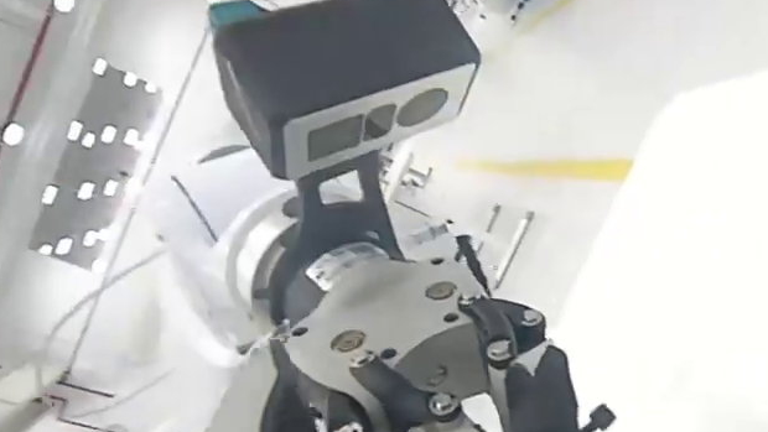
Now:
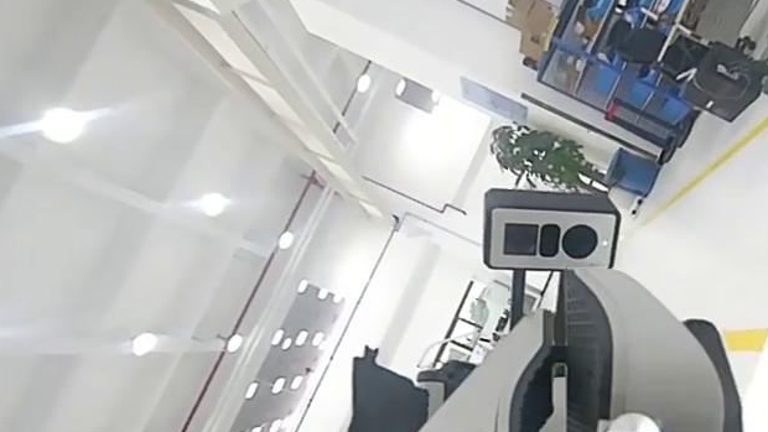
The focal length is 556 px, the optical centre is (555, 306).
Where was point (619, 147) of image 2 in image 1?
out of view
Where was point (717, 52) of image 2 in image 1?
out of view
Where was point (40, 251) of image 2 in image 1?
out of view
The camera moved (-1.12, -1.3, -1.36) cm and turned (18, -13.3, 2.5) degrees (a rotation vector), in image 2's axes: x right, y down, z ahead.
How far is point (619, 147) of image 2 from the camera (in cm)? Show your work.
Match in image 1: out of view, so can't triangulate
Depth ≈ 614.9 cm
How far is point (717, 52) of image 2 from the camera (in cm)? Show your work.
Match in image 1: out of view, so can't triangulate
Depth ≈ 380.3 cm
